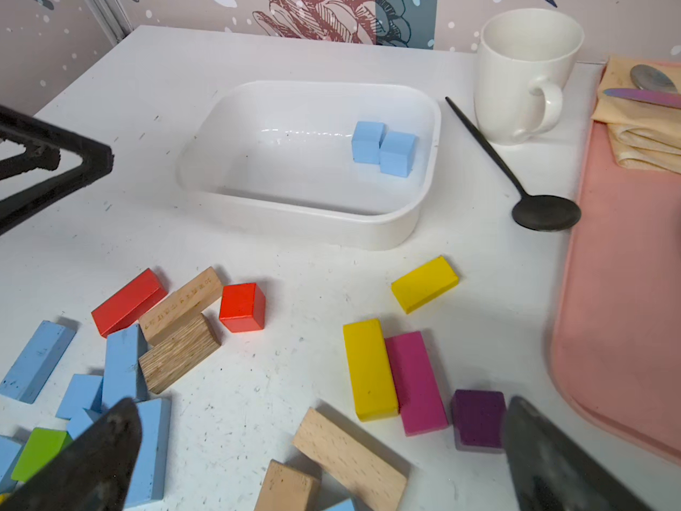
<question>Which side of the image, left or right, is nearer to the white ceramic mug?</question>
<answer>right</answer>
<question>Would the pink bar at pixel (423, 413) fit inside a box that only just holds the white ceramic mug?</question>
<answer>yes</answer>
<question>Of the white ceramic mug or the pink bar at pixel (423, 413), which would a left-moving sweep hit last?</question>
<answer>the pink bar</answer>
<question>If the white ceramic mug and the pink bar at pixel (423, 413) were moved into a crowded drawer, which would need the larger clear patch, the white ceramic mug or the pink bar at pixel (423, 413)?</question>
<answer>the white ceramic mug</answer>
